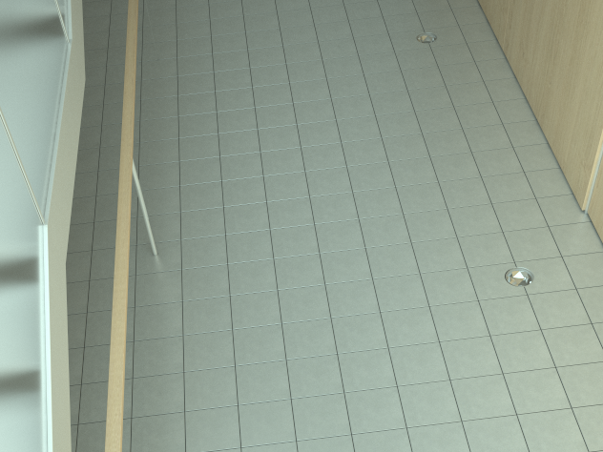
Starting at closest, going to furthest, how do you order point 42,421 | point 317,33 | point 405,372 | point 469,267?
point 42,421
point 405,372
point 469,267
point 317,33

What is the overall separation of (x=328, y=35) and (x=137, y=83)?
1808mm

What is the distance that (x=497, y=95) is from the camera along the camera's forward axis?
7.24 m

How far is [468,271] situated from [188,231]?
2037 millimetres

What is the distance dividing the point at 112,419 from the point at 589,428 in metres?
2.66

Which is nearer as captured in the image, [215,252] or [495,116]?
[215,252]

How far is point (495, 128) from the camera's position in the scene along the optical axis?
688cm

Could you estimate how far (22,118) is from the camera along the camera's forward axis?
352 centimetres

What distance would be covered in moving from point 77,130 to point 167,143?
8.35ft

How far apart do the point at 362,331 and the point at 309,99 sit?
2.77 meters

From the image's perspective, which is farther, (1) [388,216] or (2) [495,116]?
(2) [495,116]

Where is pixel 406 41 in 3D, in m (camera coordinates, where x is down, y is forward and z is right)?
(-1.58, 8.03, 0.95)

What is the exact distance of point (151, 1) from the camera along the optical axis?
899 centimetres

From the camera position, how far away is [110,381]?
386 centimetres

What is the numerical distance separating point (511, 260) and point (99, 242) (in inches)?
115

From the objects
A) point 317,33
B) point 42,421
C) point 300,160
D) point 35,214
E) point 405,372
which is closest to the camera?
point 42,421

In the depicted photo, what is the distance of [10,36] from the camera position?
358cm

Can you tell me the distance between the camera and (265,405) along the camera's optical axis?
4.77m

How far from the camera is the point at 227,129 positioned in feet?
23.4

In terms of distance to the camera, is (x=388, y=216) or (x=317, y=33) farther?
(x=317, y=33)

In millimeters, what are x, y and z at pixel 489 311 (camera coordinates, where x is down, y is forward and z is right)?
(538, 5280, 1215)

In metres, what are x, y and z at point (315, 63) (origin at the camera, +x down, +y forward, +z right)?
(-1.37, 7.85, 0.12)

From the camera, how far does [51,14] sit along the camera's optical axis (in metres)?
4.42
